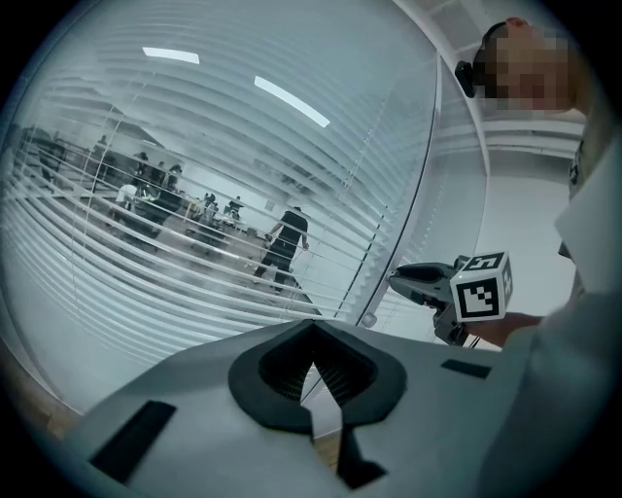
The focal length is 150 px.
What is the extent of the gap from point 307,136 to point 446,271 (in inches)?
12.33

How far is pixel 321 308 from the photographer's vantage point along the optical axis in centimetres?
27.3

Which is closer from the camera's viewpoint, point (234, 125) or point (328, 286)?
point (234, 125)

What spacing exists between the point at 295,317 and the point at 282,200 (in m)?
0.201

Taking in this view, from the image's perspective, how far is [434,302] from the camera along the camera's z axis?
7.21 inches

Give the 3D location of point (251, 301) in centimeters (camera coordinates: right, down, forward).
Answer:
(-9.6, 8.2, 21.3)

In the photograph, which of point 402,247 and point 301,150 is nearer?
point 301,150

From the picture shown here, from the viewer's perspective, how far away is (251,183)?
0.168 metres

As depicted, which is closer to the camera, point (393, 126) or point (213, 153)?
point (213, 153)

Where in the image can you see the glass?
(283, 238)

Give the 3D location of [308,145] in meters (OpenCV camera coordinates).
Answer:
(-0.005, -0.146, 0.181)

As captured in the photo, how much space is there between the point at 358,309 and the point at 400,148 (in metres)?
0.371

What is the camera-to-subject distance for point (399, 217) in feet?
0.987

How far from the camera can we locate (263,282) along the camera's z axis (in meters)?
0.207

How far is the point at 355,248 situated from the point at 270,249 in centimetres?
15.7

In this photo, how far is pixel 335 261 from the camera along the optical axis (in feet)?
0.852

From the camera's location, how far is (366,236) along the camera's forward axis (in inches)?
10.97

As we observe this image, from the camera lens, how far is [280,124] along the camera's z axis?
15.7 cm
